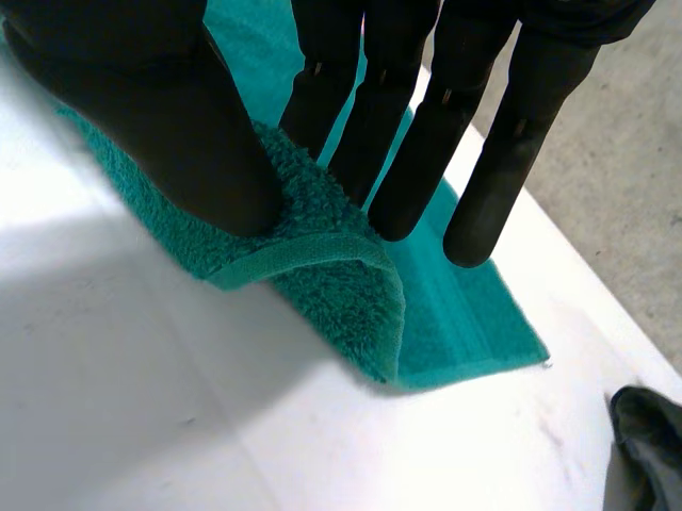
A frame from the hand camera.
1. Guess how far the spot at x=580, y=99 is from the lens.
Roughly 0.517m from the viewpoint.
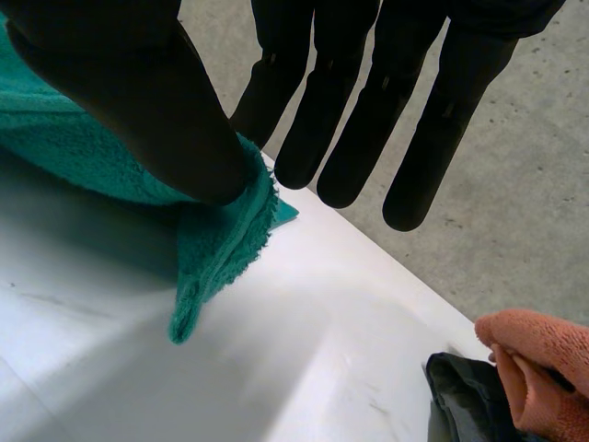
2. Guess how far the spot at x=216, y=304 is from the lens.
Roughly 0.249m from the viewpoint.
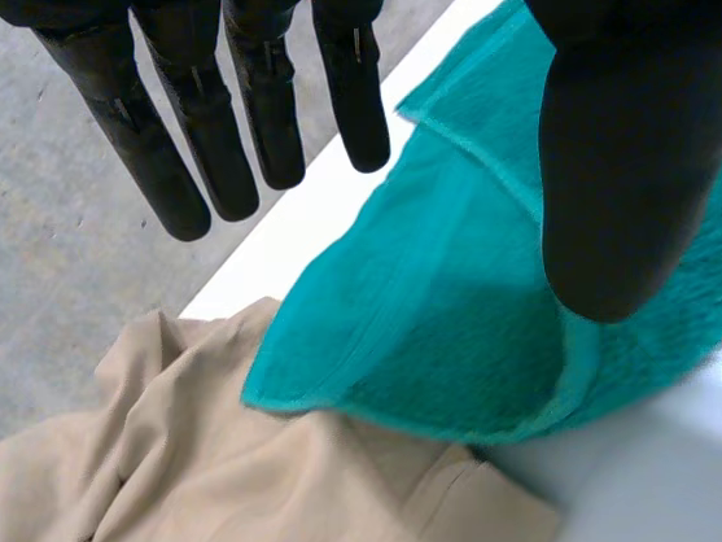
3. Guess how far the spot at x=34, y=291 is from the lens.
Roughly 0.553m from the viewpoint.
